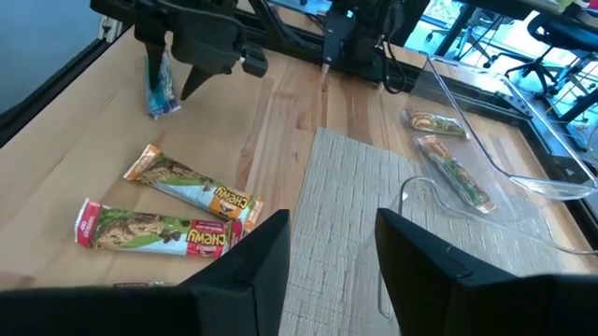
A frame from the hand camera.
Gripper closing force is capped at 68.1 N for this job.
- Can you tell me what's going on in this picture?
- Robot grippers are positioned over a wooden table with several wrapped snack bars, a woven grey mat and clear plastic containers.
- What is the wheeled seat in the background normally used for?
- It is normally used for sitting at a desk or workbench.
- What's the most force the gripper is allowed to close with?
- The gripper's closing force is capped at 68.1 N.
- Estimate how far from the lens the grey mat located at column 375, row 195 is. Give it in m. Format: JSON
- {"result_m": 0.379}
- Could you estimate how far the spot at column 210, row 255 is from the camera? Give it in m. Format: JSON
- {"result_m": 0.267}
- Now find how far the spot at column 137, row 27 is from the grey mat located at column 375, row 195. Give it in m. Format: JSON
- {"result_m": 0.322}
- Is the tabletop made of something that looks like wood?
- Yes, the tabletop has a visible wood grain.
